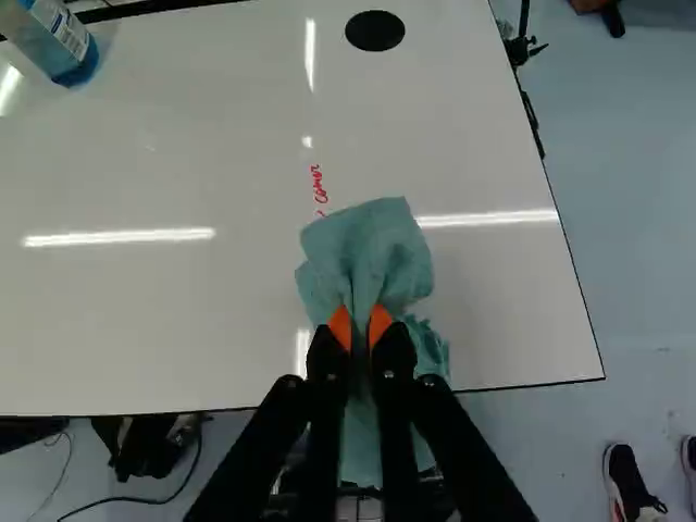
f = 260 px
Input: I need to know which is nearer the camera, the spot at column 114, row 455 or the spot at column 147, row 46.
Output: The spot at column 147, row 46
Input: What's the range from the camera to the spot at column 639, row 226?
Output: 112.4 centimeters
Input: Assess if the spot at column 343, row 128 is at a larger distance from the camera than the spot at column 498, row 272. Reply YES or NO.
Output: YES
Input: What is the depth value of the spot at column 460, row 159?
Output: 32.3 centimeters
